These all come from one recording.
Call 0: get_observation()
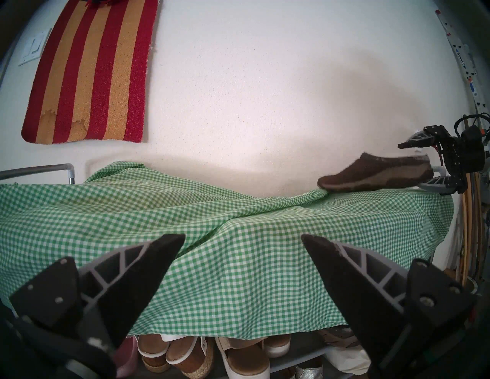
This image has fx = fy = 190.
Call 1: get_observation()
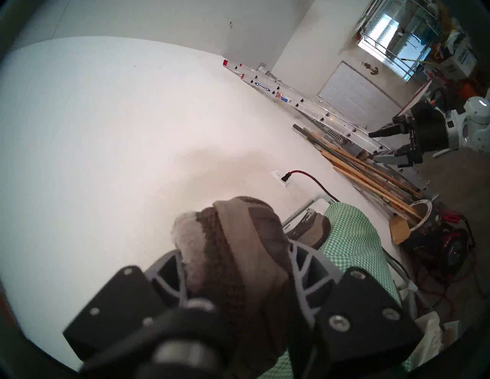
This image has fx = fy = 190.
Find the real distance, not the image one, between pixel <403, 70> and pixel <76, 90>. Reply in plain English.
The real-world distance between pixel <403, 70> and pixel <76, 90> is approximately 427.2 centimetres.
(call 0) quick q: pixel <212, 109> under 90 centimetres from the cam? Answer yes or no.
Yes
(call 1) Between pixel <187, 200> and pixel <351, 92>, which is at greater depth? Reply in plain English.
Out of pixel <187, 200> and pixel <351, 92>, the one further from the camera is pixel <351, 92>.
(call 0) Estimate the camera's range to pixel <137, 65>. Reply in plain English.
Pixel <137, 65> has a depth from the camera of 42.6 centimetres.
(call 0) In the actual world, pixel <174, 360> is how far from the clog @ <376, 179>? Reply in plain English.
The distance from pixel <174, 360> to the clog @ <376, 179> is 49.0 centimetres.
